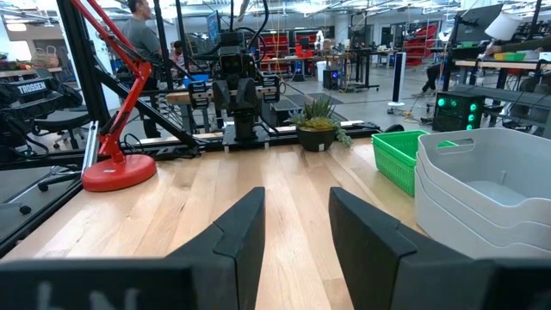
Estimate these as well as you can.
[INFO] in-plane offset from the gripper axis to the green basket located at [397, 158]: 0.207 m to the right, 0.122 m down
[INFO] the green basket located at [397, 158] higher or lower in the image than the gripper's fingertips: higher
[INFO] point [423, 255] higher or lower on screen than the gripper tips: lower
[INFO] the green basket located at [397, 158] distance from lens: 0.497 m
